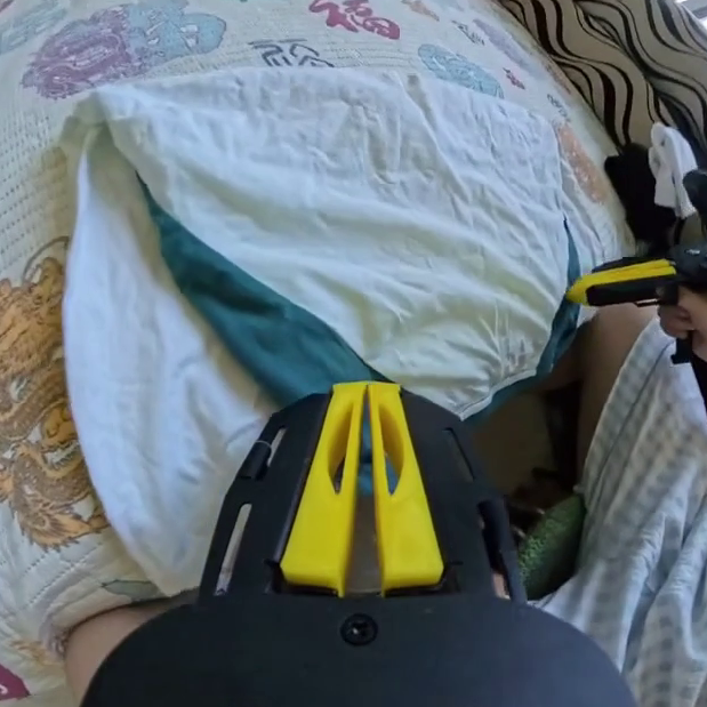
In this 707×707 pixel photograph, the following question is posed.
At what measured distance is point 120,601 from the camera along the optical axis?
0.097 m

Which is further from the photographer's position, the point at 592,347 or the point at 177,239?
the point at 592,347

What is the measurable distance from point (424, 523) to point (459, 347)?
0.435ft

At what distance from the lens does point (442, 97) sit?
0.214 metres

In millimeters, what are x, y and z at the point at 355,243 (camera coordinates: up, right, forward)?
(56, 1, 159)

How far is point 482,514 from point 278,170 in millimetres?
165

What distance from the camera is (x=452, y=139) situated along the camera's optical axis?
20.3cm

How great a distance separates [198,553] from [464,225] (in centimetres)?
23.5

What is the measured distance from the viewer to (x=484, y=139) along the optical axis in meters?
0.222

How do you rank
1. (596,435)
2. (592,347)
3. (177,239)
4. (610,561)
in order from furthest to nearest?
(592,347) → (596,435) → (610,561) → (177,239)

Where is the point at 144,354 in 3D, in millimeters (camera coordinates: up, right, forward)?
(1, -84, 113)

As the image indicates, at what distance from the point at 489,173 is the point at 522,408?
709 mm

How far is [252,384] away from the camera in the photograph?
5.14 inches

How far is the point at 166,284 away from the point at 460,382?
16.3cm

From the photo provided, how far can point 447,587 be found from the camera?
0.054 meters

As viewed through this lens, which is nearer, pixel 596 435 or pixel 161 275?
pixel 161 275

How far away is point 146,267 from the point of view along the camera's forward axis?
0.121 metres

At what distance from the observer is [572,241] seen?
0.839 ft

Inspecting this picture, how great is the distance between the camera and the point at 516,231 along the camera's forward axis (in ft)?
0.713

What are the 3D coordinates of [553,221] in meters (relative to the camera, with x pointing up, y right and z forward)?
(0.125, 0.180, 0.245)

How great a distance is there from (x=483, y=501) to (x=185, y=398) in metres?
0.112

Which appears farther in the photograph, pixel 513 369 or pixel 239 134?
pixel 513 369

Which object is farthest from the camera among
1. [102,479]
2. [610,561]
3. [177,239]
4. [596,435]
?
[596,435]
